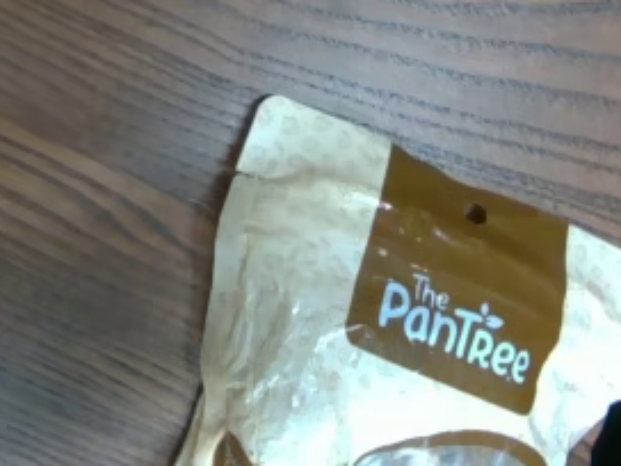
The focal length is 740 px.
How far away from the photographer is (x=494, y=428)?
23.4 centimetres

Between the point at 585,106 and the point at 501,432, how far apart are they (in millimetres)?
110

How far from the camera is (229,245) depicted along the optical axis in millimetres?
217

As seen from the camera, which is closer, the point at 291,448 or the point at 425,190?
the point at 291,448

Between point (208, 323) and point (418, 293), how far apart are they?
6.2cm

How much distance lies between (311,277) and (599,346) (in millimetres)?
100

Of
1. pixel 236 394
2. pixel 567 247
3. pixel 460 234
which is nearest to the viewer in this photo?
pixel 236 394

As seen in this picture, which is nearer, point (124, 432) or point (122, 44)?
point (122, 44)

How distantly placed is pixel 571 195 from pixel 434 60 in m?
0.066

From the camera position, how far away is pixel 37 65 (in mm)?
217

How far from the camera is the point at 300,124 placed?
23.1cm

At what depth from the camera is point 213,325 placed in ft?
0.724

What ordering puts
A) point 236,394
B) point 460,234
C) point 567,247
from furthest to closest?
1. point 567,247
2. point 460,234
3. point 236,394

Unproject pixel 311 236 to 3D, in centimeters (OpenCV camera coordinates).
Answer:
(0.0, 0.1, 21.6)

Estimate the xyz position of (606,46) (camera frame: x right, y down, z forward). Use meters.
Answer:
(0.098, -0.062, 0.254)

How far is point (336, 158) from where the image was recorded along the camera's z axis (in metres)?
0.231

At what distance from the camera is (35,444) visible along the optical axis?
0.776 ft

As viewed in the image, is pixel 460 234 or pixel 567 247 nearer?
pixel 460 234

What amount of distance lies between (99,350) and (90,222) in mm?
41

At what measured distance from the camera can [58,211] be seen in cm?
22.6

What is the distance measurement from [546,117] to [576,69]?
0.74 inches

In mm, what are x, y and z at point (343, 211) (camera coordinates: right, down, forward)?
(9, -7, 220)

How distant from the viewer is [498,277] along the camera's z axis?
0.762ft
